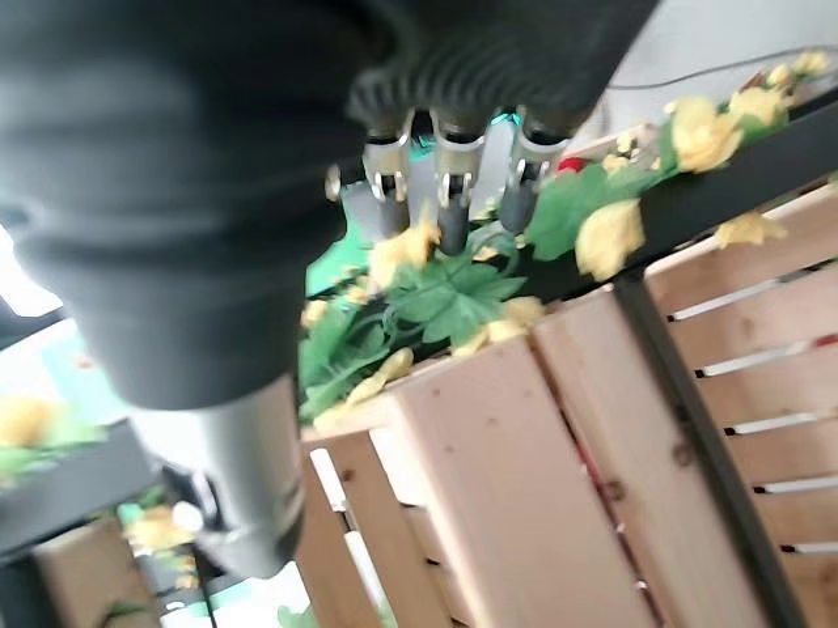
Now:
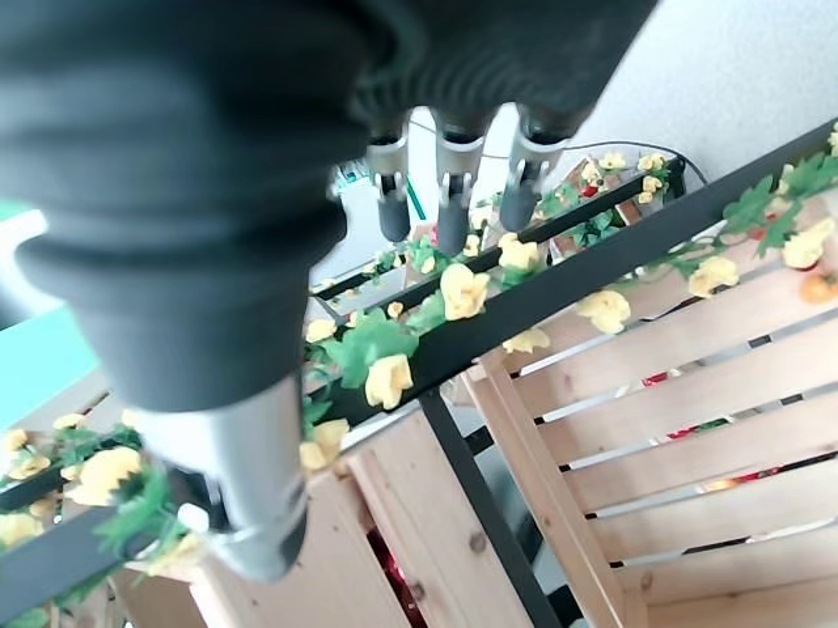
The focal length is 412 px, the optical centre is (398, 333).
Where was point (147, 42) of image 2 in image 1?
on the gripper
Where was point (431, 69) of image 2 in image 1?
on the gripper
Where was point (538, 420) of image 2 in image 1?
[699, 373]
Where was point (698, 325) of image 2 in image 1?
out of view
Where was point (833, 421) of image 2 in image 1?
out of view
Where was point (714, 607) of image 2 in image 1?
out of view
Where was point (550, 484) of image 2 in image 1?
hidden
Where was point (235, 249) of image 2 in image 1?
on the gripper
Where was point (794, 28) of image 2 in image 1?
out of view
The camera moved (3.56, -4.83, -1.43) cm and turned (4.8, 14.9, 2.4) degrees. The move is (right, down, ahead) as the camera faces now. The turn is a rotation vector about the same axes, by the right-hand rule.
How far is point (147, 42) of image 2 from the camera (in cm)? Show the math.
In image 1: it moves with the camera, so can't triangulate
Estimated depth ≈ 3.9 cm
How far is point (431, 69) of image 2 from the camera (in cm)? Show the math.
In image 1: it moves with the camera, so can't triangulate
Estimated depth ≈ 6.8 cm
